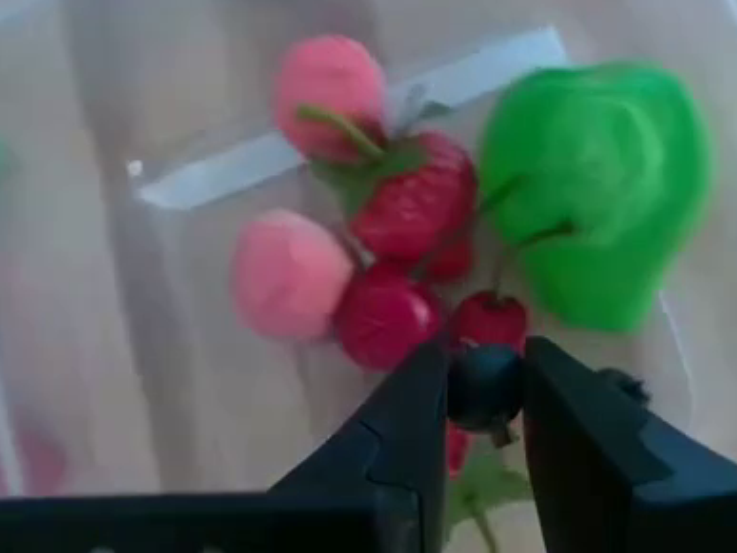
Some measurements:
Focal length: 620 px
### How far off is the spot at pixel x=709, y=121 from whoever took this picture? (Unit: mm) Roughly is fine. Format: JSON
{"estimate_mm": 154}

### I'm trying to figure out how much farther back the red strawberry at x=418, y=203 is than the small dark berry at x=484, y=384. Any idea? (Unit: mm) Roughly is fine. Format: JSON
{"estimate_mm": 34}

### Tell me how far into the scene the spot at pixel x=246, y=338 sits, measured from the camera. (Unit: mm) Roughly is fine. Format: JSON
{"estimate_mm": 166}

### Can you tell me whether the spot at pixel x=673, y=328 or the spot at pixel x=101, y=92 is closer to the camera? Format: JSON
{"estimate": "spot at pixel x=673, y=328"}

### How far back from the lens is the spot at pixel x=223, y=105? (Unit: mm) Roughly is fine. Format: JSON
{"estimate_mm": 173}

### Please report the distance between the lens and the spot at pixel x=23, y=14. (Unit: mm) Roughly is fine. Format: JSON
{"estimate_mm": 185}

### Is the spot at pixel x=128, y=483 more than 77 mm from where the picture was taken? Format: JSON
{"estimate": true}

### need distance the spot at pixel x=128, y=483 to the red strawberry at x=418, y=203
(Unit: mm) Roughly is fine. Format: JSON
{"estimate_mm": 106}

